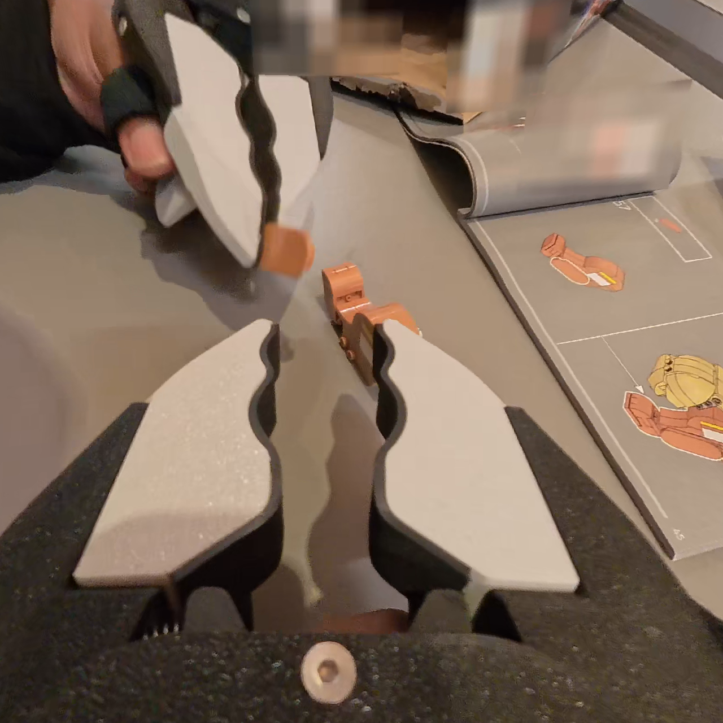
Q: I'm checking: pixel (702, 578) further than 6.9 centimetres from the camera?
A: Yes.
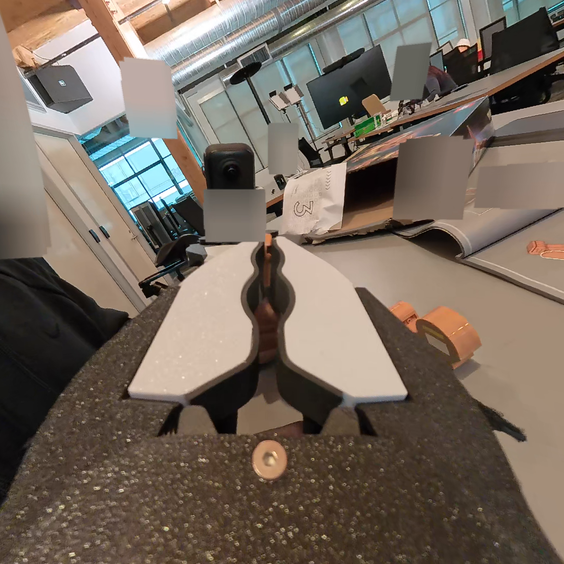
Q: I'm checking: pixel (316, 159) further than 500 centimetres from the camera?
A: No.
